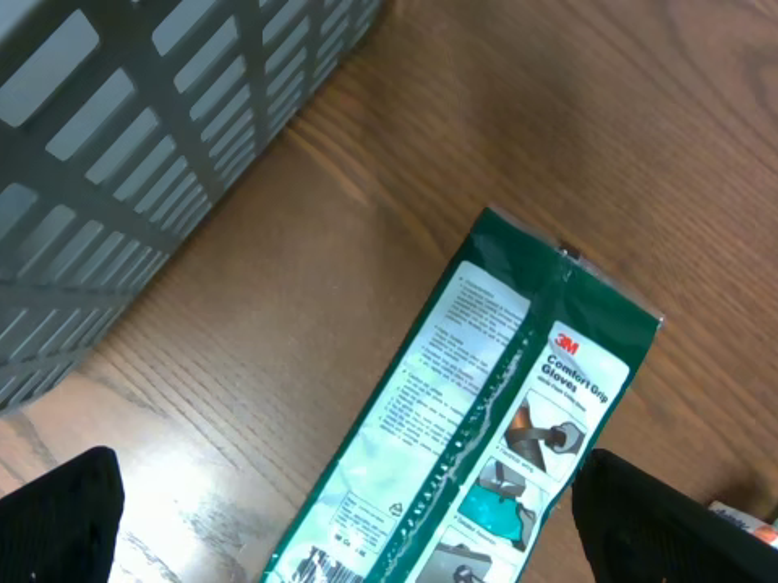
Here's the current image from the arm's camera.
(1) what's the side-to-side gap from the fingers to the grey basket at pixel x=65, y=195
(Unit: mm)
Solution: Left by 74 mm
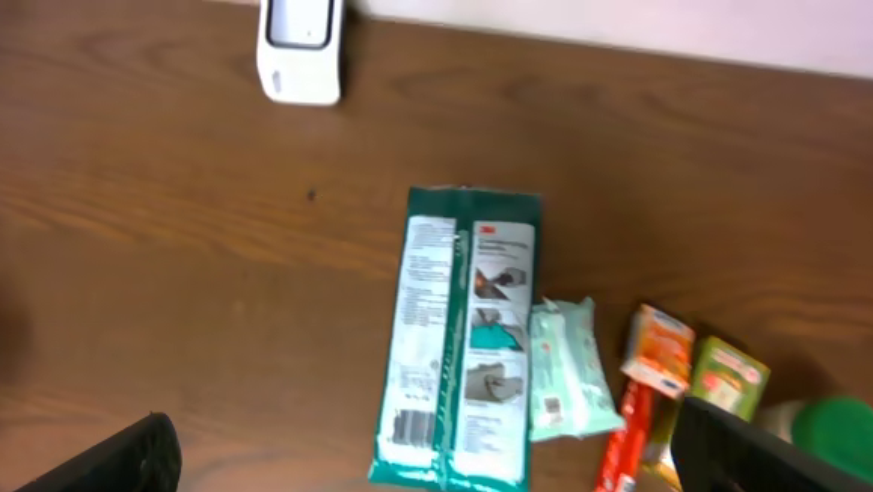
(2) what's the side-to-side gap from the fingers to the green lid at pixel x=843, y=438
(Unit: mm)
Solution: Right by 325 mm
